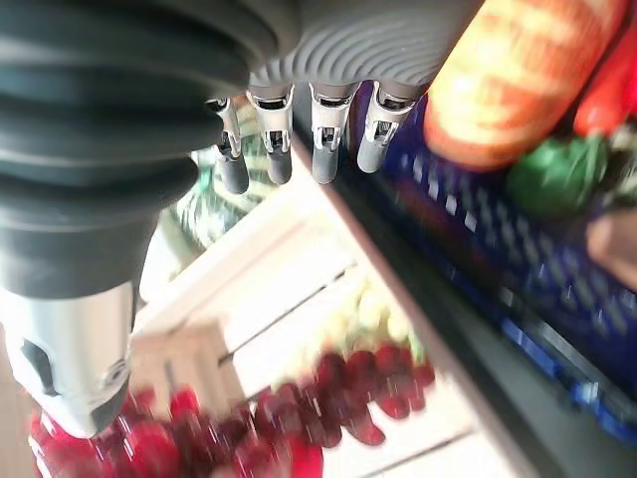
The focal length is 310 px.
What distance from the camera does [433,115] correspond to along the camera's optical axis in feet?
1.173

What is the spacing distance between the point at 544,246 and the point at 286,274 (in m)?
0.333

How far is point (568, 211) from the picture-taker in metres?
0.343

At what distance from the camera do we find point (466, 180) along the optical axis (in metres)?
0.407

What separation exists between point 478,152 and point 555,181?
0.085 m

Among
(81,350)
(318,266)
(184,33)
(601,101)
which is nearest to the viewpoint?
(184,33)

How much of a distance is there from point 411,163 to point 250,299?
1.062 ft

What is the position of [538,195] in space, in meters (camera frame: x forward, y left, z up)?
(0.352, -0.263, 0.064)

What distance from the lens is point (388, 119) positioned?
0.132 m

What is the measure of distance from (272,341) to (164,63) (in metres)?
0.489

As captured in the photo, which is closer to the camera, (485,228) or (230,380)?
(485,228)

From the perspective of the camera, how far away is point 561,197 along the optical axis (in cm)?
34.0

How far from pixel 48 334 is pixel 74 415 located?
2.9 cm

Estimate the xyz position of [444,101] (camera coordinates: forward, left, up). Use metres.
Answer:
(0.337, -0.150, 0.162)

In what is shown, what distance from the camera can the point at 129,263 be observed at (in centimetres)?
6.3

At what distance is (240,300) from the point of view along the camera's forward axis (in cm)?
52.1

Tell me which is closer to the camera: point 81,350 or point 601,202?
point 81,350

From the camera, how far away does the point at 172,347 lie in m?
0.495

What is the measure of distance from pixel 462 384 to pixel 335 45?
271mm

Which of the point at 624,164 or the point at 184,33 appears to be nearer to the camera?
the point at 184,33

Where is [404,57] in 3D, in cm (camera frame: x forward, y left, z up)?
(7.4, -2.4, 4.6)

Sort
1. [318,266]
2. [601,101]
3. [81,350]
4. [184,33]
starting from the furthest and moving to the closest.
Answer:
[318,266]
[601,101]
[81,350]
[184,33]

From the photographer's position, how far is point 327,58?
0.069 metres
